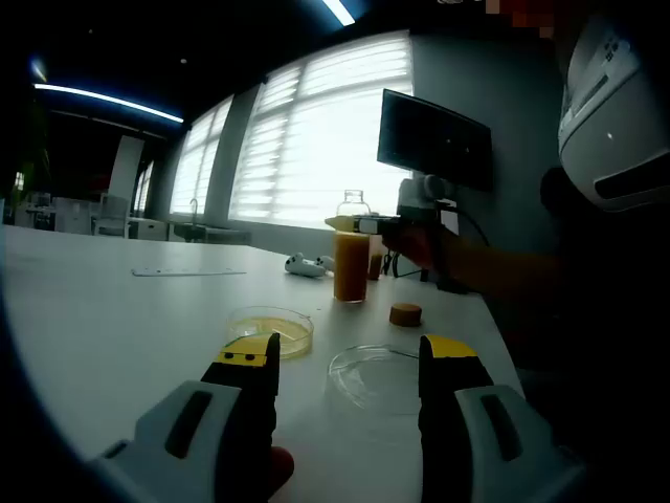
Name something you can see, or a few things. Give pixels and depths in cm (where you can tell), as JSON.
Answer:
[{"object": "brown bottle cap", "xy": [405, 313], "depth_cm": 31.5}, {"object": "flat sheet", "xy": [188, 272], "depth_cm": 41.7}, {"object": "dark monitor", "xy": [434, 141], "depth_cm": 87.4}, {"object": "white table", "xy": [115, 325]}, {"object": "glass bottle", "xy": [351, 262]}, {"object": "Petri dish", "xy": [274, 327], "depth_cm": 25.9}]

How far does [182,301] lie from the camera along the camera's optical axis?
0.886 feet

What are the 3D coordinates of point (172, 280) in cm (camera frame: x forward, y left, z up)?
(34.8, 34.8, -7.5)

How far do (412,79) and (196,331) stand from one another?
1.81 m

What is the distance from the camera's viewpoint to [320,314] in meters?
0.34

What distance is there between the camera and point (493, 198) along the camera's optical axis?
3.266ft

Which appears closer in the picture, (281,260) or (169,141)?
(281,260)

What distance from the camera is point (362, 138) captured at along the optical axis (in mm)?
1441

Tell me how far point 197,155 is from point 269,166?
6.550 ft

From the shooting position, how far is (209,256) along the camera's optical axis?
2.190 ft

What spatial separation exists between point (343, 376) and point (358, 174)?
1.39 meters

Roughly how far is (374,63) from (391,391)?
2.11 metres

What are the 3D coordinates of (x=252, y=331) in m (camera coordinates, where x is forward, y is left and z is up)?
(0.236, 0.109, -0.105)

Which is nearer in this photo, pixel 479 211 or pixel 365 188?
pixel 479 211

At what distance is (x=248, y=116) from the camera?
82.49 inches

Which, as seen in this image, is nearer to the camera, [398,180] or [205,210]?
[398,180]

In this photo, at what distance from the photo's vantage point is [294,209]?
1.65 metres

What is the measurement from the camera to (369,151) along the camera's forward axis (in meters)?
1.41
